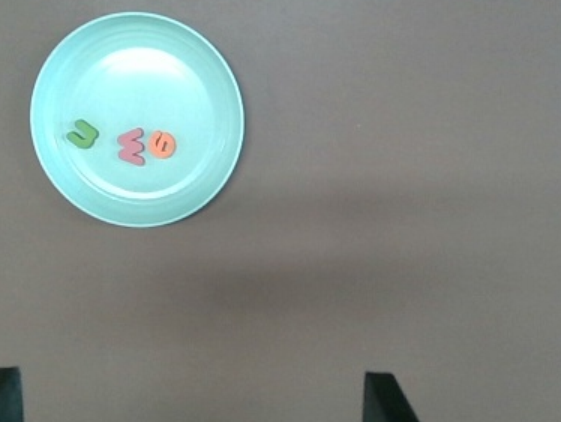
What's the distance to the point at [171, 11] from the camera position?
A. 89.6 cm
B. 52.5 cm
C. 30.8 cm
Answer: B
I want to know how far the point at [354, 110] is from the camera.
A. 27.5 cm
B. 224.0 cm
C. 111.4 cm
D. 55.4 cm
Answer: D
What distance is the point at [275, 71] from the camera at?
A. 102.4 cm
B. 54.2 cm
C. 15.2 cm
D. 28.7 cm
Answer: B
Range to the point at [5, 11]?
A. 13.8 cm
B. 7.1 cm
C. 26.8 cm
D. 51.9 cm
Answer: D
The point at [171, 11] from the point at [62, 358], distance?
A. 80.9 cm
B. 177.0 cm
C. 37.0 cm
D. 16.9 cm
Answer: C
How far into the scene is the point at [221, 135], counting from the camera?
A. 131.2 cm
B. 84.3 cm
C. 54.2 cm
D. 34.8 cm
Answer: C
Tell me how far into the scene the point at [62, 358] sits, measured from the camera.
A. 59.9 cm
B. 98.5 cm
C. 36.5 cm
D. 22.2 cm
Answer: A
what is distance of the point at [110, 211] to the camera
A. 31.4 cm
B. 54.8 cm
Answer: B
